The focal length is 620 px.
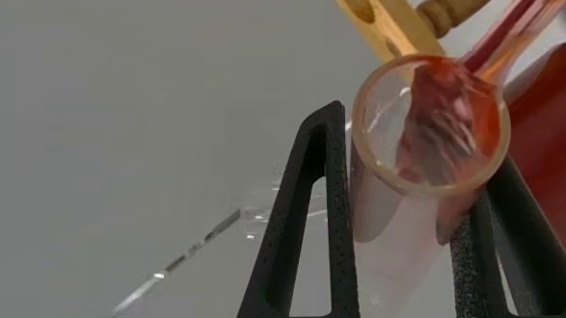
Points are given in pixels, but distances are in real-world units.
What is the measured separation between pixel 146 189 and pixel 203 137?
0.050 metres

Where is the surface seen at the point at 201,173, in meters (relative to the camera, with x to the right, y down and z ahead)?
(-0.052, 0.010, 0.416)

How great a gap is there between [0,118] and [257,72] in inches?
6.41

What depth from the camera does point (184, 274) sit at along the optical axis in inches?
16.35

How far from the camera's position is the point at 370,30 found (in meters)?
0.228

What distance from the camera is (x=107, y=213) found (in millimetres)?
410

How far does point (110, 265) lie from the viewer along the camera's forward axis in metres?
0.411

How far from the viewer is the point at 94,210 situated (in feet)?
1.344

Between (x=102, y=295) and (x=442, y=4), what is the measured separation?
29.5 centimetres

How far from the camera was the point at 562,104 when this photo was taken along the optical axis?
21.2cm

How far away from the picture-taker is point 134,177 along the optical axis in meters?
0.412

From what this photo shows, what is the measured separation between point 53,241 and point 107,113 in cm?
8.7

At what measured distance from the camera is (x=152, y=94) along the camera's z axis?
413 millimetres

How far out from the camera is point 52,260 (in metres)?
0.408

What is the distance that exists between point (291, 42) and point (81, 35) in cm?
13.5

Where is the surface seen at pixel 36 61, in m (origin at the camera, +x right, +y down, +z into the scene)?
(-0.154, -0.062, 0.405)

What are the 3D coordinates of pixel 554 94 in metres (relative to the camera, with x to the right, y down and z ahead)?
(0.098, -0.023, 0.216)

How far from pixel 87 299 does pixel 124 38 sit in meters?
0.169
